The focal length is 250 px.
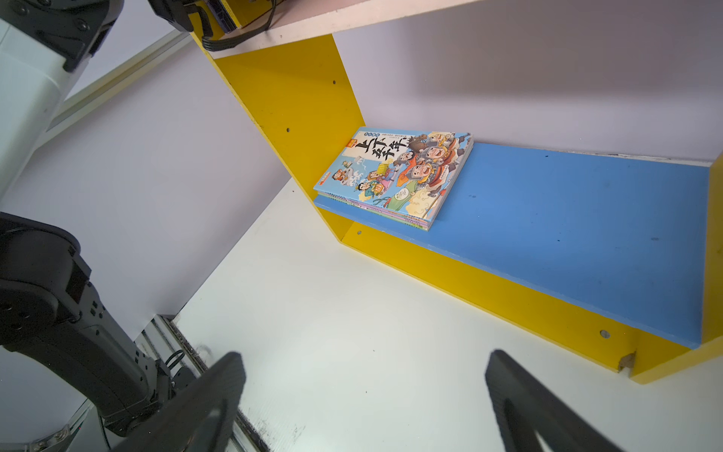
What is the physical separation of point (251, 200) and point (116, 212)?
12.53 inches

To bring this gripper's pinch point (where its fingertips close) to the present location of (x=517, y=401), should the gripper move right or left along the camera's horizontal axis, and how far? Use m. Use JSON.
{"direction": "right", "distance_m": 0.046}

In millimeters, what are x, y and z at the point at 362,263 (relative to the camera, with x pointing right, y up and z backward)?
(3, -83, -544)

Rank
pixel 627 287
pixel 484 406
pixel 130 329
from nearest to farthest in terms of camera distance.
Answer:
pixel 627 287 < pixel 484 406 < pixel 130 329

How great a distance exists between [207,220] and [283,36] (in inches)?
25.14

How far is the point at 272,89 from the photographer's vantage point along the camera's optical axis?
373 millimetres

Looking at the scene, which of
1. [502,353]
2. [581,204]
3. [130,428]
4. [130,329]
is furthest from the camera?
[130,329]

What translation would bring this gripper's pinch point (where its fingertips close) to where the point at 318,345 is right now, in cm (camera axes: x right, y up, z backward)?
(-8.0, -16.4, -37.5)

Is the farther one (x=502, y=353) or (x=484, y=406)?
(x=484, y=406)

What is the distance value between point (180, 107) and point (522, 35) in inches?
29.20

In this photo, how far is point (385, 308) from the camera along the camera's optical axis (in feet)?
1.535

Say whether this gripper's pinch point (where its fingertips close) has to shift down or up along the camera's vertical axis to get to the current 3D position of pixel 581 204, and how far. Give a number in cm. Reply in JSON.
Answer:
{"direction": "up", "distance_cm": 7.1}

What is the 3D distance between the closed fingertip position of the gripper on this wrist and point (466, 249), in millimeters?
268

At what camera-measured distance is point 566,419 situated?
0.062 metres

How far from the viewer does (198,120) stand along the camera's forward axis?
64.3cm

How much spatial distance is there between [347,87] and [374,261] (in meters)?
0.325

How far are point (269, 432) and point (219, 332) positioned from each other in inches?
9.74

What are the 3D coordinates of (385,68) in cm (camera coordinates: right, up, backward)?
(6.1, 35.7, -63.4)

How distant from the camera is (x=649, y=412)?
291 millimetres

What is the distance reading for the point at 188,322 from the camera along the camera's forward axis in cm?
62.0

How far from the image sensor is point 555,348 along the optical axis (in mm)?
352

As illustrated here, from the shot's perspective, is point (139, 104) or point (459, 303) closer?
point (459, 303)

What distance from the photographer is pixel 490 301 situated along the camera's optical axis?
0.409 meters

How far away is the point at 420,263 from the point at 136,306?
2.318ft

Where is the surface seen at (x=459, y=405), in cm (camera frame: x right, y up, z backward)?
(13.6, -23.7, -35.1)

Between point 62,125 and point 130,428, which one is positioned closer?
point 130,428

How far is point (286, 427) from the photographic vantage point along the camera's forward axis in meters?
0.411
